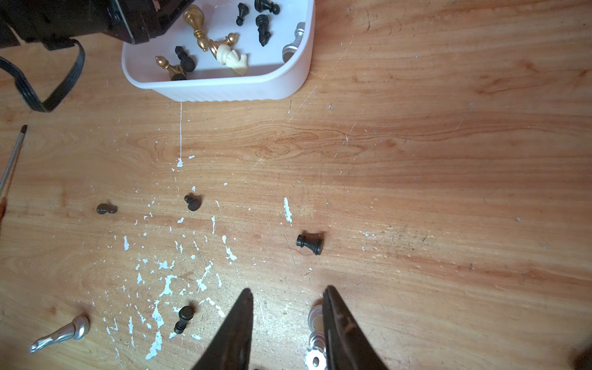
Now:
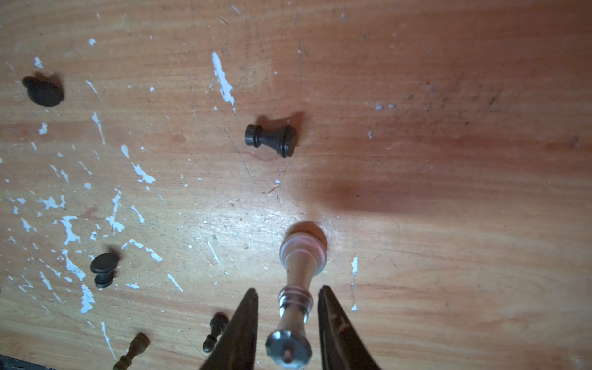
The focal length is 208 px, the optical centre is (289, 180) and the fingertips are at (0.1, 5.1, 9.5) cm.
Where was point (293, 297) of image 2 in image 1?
[318, 338]
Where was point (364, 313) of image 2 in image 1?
out of view
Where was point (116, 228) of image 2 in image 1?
[200, 288]
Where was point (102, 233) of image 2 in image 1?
[189, 291]
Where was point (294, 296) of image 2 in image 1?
[319, 337]
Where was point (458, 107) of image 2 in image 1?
[407, 240]
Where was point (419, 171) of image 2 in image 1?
[391, 273]
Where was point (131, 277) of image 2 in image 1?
[197, 328]
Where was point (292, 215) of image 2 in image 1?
[317, 292]
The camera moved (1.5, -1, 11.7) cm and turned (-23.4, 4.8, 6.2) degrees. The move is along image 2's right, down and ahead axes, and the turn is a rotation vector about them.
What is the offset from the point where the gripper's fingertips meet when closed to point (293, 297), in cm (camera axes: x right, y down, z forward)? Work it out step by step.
In image 1: (318, 338)
Lens distortion: small, but non-square pixels can throw off triangulation
Depth by eye ≈ 10.2 cm
Right of the camera ≈ 0.2 cm
Down from the camera ≈ 5.4 cm
From the fingertips = (right, down, depth) - fingertips = (0.2, 5.4, 10.2) - (0.1, 5.1, 9.5) = (0.1, 0.3, 0.7) cm
Would closing now pinch that exact spot? yes
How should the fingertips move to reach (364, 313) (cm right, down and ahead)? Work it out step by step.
In image 1: out of view, so can't triangulate
Depth by eye ≈ 15.1 cm
Right of the camera ≈ 5.5 cm
Down from the camera ≈ 9.1 cm
From the fingertips = (right, down, depth) - fingertips = (5.5, 9.1, 15.1) - (0.1, 5.1, 9.5) = (5.4, 4.0, 5.6) cm
Would closing now pinch that exact spot? no
